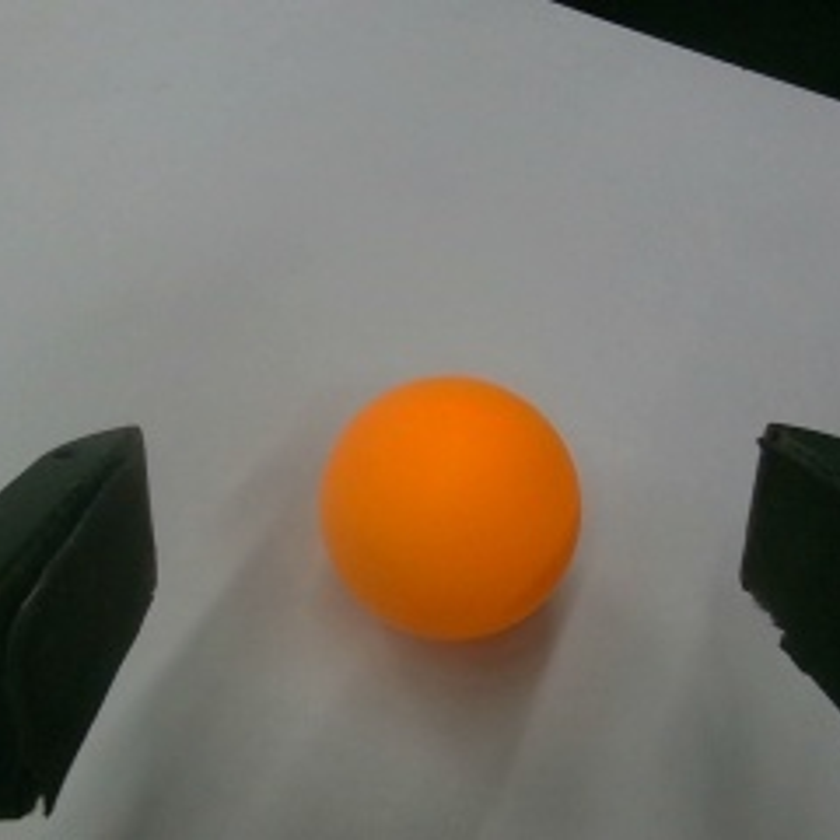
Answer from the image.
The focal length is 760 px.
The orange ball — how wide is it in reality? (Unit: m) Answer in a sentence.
Width-wise, the orange ball comes in at 0.037 meters.
